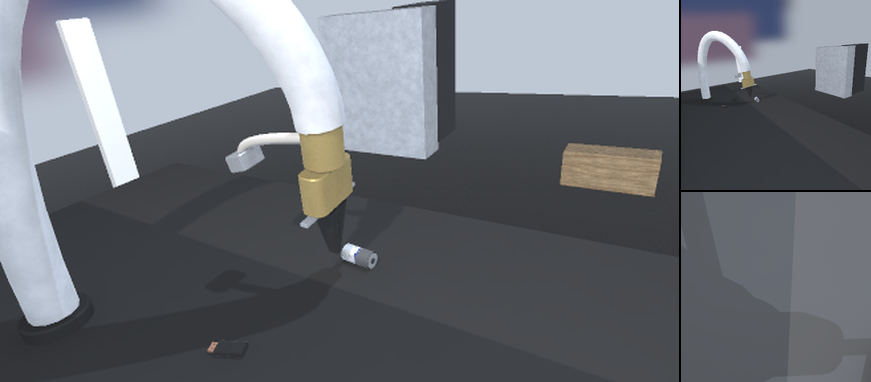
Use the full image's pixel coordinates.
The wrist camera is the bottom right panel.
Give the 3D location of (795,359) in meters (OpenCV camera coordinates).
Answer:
(0.013, 0.047, 0.192)

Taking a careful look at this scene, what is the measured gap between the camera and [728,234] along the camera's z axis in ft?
0.558

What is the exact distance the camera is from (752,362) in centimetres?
19.2

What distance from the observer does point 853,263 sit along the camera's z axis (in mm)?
175

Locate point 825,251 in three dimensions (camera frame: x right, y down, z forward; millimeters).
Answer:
(30, -22, 173)

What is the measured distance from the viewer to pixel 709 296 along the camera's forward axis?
18.0 cm

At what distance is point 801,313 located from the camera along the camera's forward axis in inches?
7.22

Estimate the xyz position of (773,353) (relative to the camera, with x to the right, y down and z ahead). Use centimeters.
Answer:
(-0.1, 4.3, 19.0)

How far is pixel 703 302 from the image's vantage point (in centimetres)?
18.1

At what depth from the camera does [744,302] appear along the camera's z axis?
0.594 ft

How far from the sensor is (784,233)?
6.70 inches

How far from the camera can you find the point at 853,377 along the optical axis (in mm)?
196
